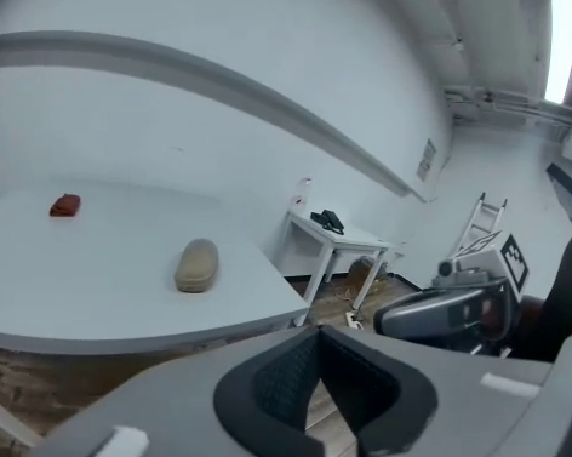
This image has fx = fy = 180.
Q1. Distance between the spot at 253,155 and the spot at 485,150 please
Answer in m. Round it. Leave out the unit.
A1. 3.2

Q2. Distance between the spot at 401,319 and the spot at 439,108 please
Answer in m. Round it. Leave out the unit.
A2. 3.0

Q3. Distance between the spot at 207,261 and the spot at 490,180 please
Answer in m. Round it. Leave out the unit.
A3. 3.3

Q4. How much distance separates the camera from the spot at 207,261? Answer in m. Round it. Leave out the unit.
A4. 0.4

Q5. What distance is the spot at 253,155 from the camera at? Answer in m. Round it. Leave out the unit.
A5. 1.2

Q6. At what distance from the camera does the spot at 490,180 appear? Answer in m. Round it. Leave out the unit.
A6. 1.6

